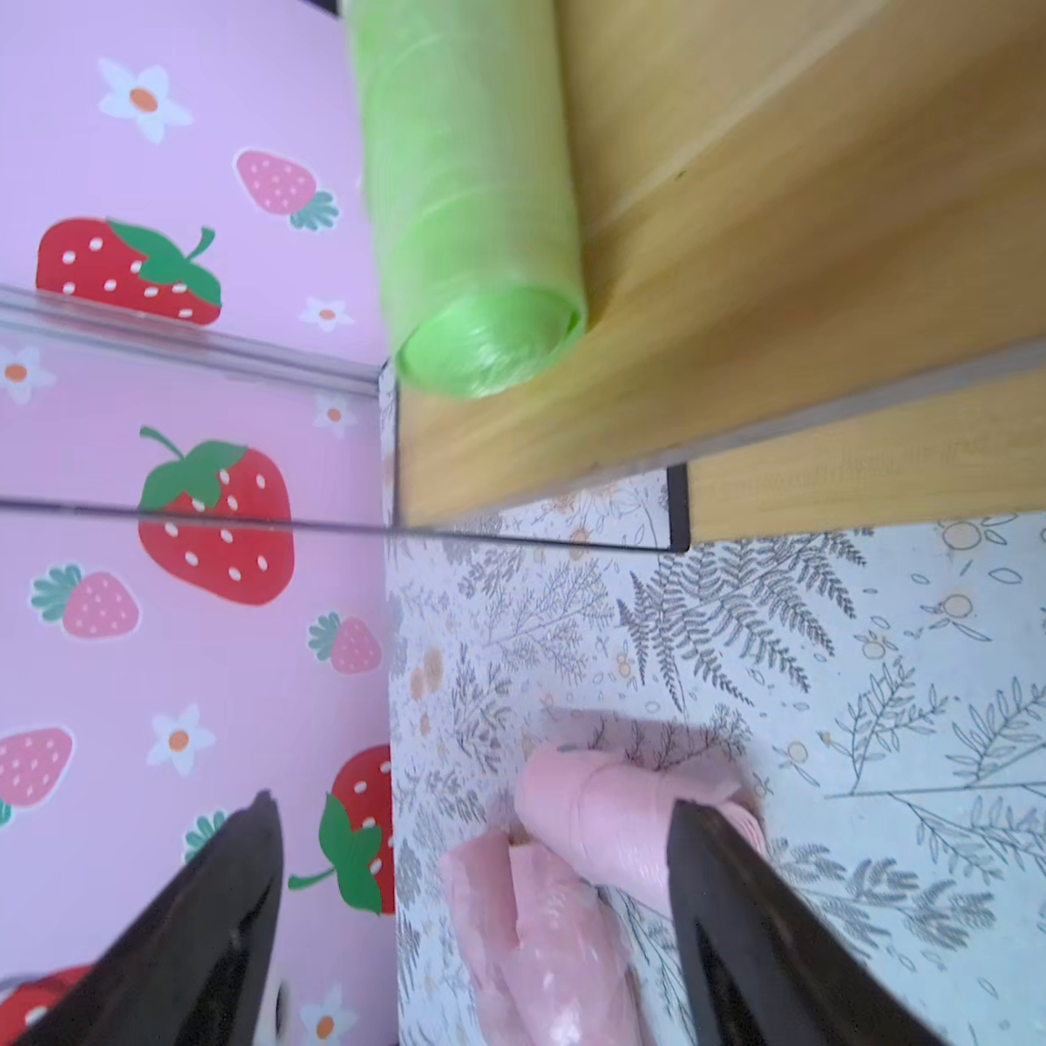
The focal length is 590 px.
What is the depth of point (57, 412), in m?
0.615
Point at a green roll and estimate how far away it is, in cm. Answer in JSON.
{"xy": [458, 63], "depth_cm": 12.6}
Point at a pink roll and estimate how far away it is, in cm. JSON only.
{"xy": [592, 804], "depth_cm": 30.3}
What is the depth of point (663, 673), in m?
0.328
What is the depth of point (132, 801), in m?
0.565
